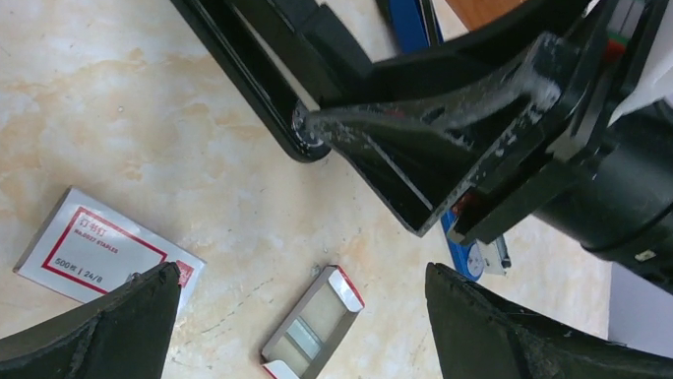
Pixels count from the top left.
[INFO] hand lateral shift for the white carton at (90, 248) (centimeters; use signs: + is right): -8.4
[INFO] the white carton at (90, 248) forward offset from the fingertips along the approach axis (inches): 0.7
